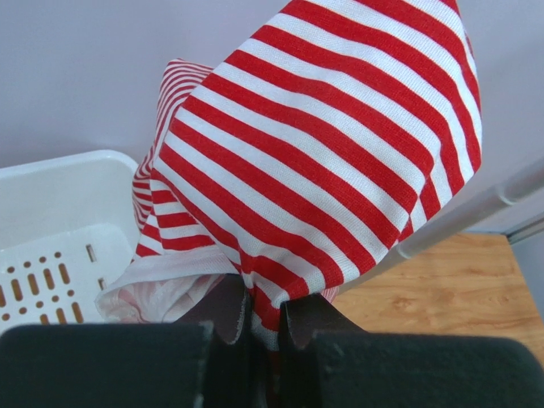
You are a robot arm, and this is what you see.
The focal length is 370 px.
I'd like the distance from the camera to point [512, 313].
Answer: Depth: 77.2 cm.
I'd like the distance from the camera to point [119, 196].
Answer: Depth: 48.5 cm.
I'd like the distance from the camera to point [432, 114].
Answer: Depth: 9.6 cm.
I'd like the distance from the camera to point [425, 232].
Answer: Depth: 37.2 cm.
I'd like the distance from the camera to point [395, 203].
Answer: Depth: 9.3 cm.
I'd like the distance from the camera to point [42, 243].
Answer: Depth: 49.7 cm.
